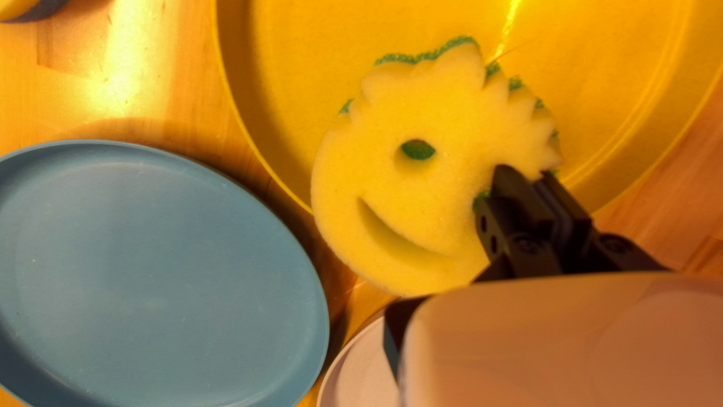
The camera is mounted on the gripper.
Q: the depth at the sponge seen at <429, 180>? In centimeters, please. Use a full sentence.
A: Relative to the camera, the sponge seen at <429, 180> sits at a depth of 14.8 centimeters.
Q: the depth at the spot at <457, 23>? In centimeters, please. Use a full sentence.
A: Relative to the camera, the spot at <457, 23> sits at a depth of 20.8 centimeters.
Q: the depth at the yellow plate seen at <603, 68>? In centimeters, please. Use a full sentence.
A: Relative to the camera, the yellow plate seen at <603, 68> sits at a depth of 21.7 centimeters.
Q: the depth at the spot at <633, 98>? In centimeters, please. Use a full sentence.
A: Relative to the camera, the spot at <633, 98> sits at a depth of 22.4 centimeters.
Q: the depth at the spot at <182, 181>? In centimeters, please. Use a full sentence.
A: Relative to the camera, the spot at <182, 181> sits at a depth of 24.5 centimeters.
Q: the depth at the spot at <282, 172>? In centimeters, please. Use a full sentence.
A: Relative to the camera, the spot at <282, 172> sits at a depth of 22.4 centimeters.
